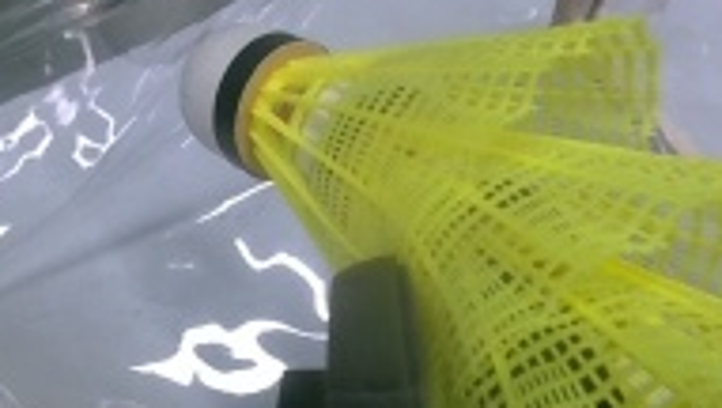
(1) Where along the depth axis is pixel (x=221, y=224), counting from the camera? Reply in plain English.
Solution: The distance between the camera and pixel (x=221, y=224) comes out to 25.8 centimetres.
(2) Is pixel (x=368, y=387) or pixel (x=77, y=107) the nearer one? Reply in plain English.
Solution: Of pixel (x=368, y=387) and pixel (x=77, y=107), the shallower in depth is pixel (x=368, y=387).
(3) quick q: pixel (x=100, y=379) farther from cam than pixel (x=115, y=137)?
Solution: no
(4) Let me know the depth of pixel (x=171, y=391). Reply in plain English.
Solution: In camera coordinates, pixel (x=171, y=391) has a depth of 23.1 centimetres.
(5) Distance of pixel (x=236, y=228) from the lens? Reply in plain English.
Solution: Relative to the camera, pixel (x=236, y=228) sits at a depth of 25.7 centimetres.
